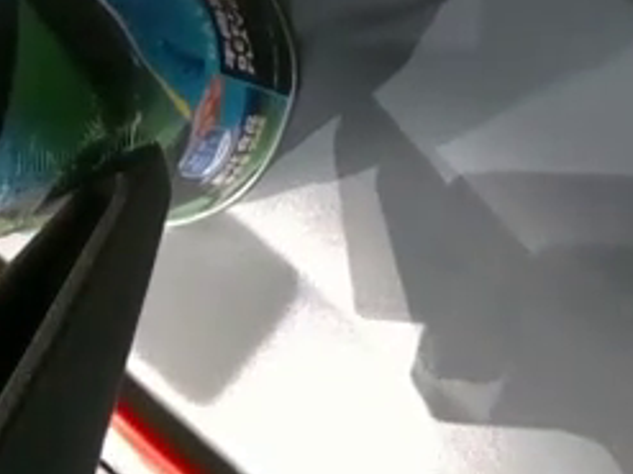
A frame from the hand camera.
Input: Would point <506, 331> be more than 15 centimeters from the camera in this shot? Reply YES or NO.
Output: YES
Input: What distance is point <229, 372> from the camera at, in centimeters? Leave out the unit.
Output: 21.6
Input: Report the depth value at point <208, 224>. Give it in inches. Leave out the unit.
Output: 8.5
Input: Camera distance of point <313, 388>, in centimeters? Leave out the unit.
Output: 21.2
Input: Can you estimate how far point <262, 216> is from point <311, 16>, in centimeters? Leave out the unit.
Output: 5.2
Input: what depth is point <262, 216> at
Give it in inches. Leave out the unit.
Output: 8.4
